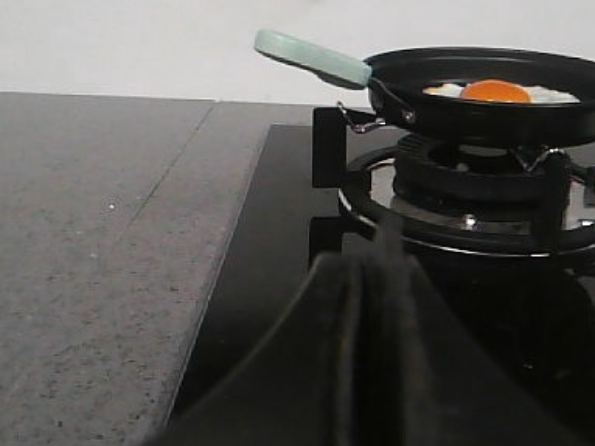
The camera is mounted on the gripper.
Input: For this image, is the camera closer to the surface at (311,372) or not, when compared with the surface at (550,218)?
Output: Yep.
Input: how about the surface at (199,224), is it farther than 0.27 metres from the camera
Output: Yep.
Input: Distance of the surface at (199,224) relative to the surface at (502,90), in m? A rough figure will do.
Output: 0.19 metres.
Input: the depth at the surface at (350,302), in m? A rough figure will do.
Output: 0.10 metres.
Input: Give me the range from the camera to the surface at (502,90). Measure in m. A rough figure will do.
Output: 0.43 metres.
Input: Could you figure out which of the surface at (354,359) and the surface at (75,432) is farther away?
Output: The surface at (75,432).
